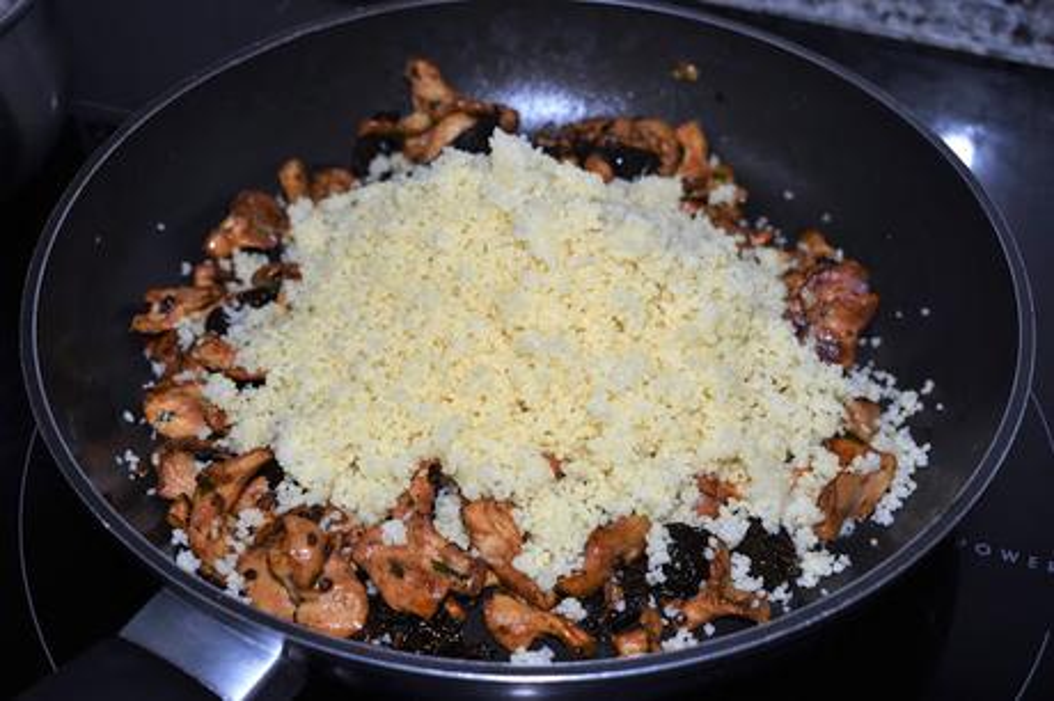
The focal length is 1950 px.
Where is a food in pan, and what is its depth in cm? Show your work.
Pixel: (518, 390)
Edges: (154, 369), (910, 411)
Size in pixels = sqrt((910 - 154)^2 + (411 - 369)^2) = 757 px
Physical size: about 21.0 cm
Depth = focal length * physical size / size in pixels = 1950 * 21.0 / 757 = 54.1 cm
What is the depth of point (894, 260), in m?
0.600
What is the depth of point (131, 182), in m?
0.588
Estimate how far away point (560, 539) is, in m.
0.520
